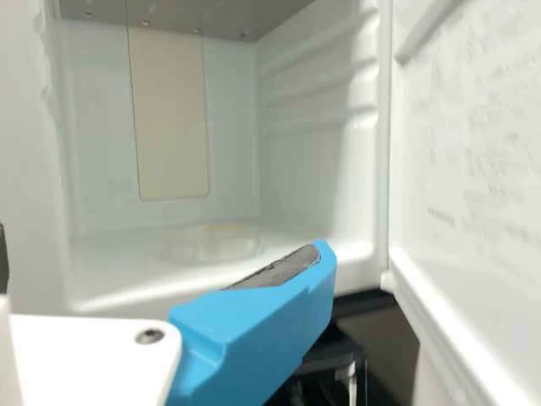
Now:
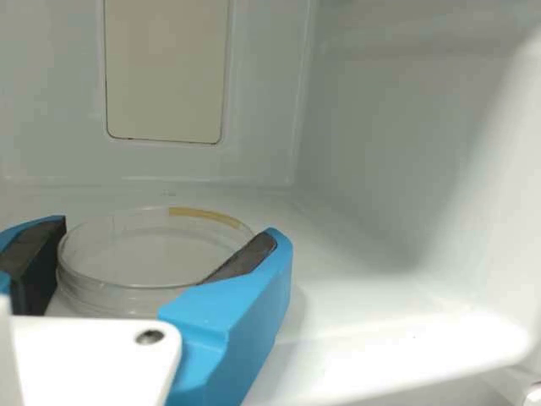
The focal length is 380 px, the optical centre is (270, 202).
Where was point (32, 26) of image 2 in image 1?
[95, 151]
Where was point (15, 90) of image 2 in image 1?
[85, 188]
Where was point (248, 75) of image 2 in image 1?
[221, 163]
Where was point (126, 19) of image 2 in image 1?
[149, 141]
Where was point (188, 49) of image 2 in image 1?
[185, 153]
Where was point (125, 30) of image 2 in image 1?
[149, 147]
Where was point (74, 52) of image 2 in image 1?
[120, 163]
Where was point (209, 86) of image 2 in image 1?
[199, 172]
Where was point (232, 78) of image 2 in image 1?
[212, 165]
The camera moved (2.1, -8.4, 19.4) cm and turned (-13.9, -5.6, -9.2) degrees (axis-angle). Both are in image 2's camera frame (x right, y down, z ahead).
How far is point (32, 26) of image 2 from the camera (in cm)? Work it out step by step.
In image 1: (95, 151)
Lens distortion: small
Corrected for the turn = (95, 151) rotated by (13.9, 5.6, 9.2) degrees = (145, 30)
Disparity in x = 145 - 32 = 113 px
Pixels from centre = 145 - 270 = -125 px
Depth = (focal length × move right - pixels from centre × move ahead) / disparity = (380 × 2.1 - (-125) × 19.4) / 113 = (798 - (-2425)) / 113 = 3223 / 113 = 28.5 cm
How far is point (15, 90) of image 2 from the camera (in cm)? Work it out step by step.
In image 1: (85, 188)
Lens distortion: small
Corrected for the turn = (85, 188) rotated by (13.9, 5.6, 9.2) degrees = (133, 69)
Disparity in x = 133 - 15 = 118 px
Pixels from centre = 133 - 270 = -137 px
Depth = (focal length × move right - pixels from centre × move ahead) / disparity = (380 × 2.1 - (-137) × 19.4) / 118 = (798 - (-2657.8)) / 118 = 3455.8 / 118 = 29.3 cm
